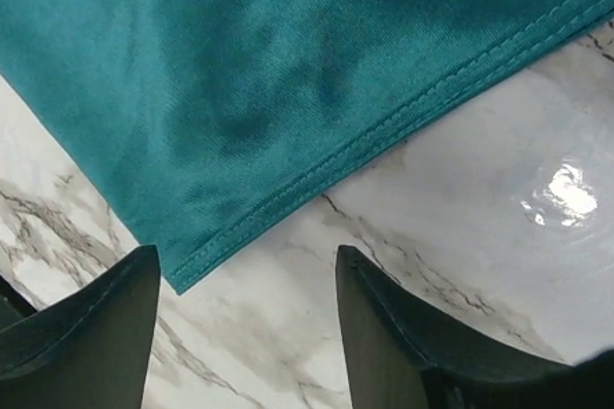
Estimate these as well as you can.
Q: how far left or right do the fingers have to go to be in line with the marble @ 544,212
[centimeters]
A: 8.0 right
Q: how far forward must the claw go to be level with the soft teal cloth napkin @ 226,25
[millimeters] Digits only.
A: 53
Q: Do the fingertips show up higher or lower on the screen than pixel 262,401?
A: higher
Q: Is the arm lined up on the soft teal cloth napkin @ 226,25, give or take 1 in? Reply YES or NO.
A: NO
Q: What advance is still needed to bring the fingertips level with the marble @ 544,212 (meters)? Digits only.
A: 0.006
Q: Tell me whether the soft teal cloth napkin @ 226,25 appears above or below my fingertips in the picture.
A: above
